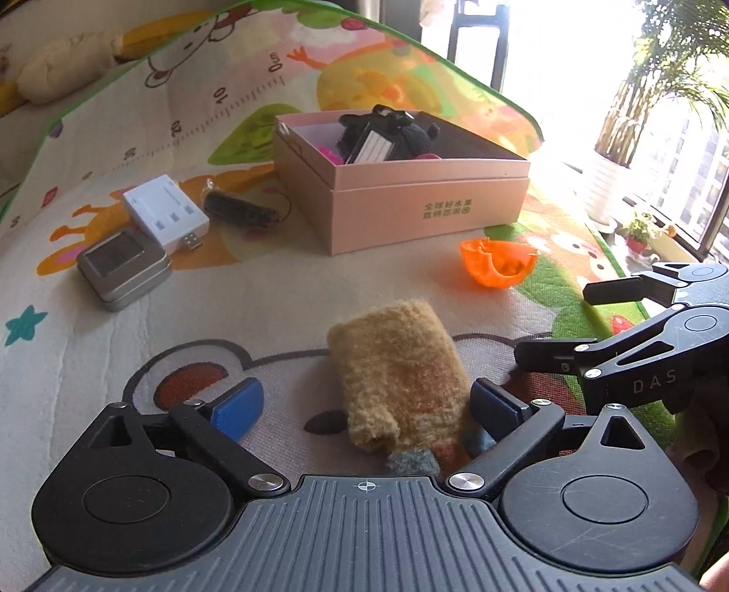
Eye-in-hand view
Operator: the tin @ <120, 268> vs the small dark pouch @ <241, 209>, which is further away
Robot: the small dark pouch
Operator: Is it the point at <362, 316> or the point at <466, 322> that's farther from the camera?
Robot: the point at <466, 322>
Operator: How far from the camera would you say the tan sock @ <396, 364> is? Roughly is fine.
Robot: 15 centimetres
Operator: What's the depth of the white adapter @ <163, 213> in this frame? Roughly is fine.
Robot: 24 centimetres
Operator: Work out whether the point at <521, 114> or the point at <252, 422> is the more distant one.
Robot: the point at <521, 114>
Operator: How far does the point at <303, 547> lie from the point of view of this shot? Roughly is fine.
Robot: 4 centimetres
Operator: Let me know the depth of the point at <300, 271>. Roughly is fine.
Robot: 23 centimetres
